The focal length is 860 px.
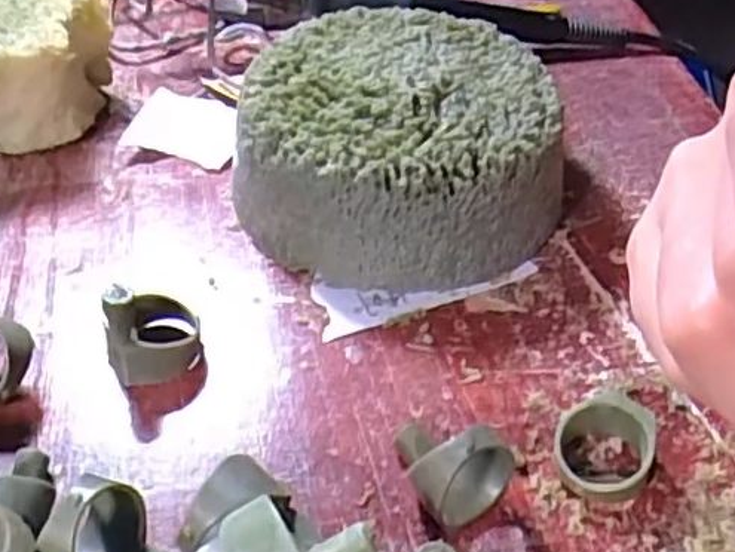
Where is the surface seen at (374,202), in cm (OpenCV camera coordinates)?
(0.2, -2.1, 24.7)

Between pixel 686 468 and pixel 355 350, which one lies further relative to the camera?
pixel 355 350

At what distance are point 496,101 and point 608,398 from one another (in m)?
0.101

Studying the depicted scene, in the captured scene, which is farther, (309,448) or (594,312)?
(594,312)

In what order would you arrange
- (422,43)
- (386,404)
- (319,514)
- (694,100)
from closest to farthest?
1. (319,514)
2. (386,404)
3. (422,43)
4. (694,100)

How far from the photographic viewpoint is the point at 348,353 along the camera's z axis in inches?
9.81

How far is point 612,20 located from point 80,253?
0.265m

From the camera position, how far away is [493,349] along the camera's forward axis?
0.251 metres

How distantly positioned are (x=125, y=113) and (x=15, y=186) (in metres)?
0.053

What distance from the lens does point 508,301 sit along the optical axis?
265 mm

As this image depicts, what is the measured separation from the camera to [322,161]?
9.76 inches

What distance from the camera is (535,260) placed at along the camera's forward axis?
0.278m

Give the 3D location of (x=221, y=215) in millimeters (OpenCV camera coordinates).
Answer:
(-49, -20, 292)

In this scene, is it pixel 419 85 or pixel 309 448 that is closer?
pixel 309 448

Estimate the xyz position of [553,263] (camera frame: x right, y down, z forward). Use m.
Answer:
(0.060, -0.004, 0.277)

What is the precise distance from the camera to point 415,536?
8.20 inches

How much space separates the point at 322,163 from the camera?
248 millimetres

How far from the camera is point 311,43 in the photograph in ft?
0.937

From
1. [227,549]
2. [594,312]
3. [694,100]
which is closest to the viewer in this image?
[227,549]

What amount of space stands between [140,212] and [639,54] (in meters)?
0.224

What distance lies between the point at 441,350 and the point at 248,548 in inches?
3.75

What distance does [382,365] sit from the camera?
0.807 ft
